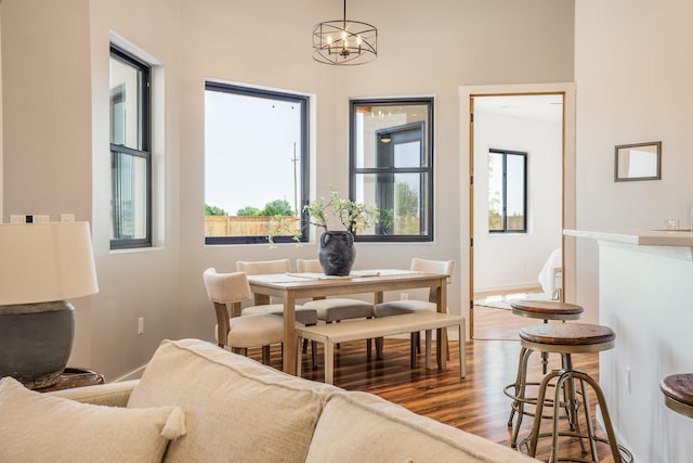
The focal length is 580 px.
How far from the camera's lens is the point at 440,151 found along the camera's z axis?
5750 millimetres

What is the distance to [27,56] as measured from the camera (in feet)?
10.4

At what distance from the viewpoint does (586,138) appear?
506 centimetres

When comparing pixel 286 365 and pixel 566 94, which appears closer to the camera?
pixel 286 365

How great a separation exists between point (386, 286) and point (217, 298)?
1.30 meters

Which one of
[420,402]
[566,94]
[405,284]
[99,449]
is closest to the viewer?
[99,449]

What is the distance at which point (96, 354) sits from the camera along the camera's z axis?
3553 mm

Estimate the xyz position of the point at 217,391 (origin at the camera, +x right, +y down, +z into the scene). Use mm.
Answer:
(-303, 376, 1349)

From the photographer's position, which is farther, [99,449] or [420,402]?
[420,402]

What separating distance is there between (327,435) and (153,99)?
13.3 feet

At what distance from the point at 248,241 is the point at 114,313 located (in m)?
1.85

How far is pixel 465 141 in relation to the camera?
5.68 metres

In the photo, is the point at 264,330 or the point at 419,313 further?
the point at 419,313

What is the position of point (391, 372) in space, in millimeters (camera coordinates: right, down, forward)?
(351, 1100, 4492)

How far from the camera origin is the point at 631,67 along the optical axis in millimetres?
4371

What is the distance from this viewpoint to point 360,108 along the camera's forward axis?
5977 millimetres

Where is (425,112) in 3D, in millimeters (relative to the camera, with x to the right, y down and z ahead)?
(806, -1223, 5902)

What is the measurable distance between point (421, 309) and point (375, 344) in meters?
0.87

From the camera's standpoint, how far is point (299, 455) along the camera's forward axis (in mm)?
1159

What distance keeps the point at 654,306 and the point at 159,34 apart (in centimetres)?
389

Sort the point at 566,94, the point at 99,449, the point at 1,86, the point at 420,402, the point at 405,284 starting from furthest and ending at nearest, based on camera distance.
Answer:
the point at 566,94, the point at 405,284, the point at 420,402, the point at 1,86, the point at 99,449

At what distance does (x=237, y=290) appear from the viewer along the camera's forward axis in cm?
371

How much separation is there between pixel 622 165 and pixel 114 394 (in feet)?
13.7
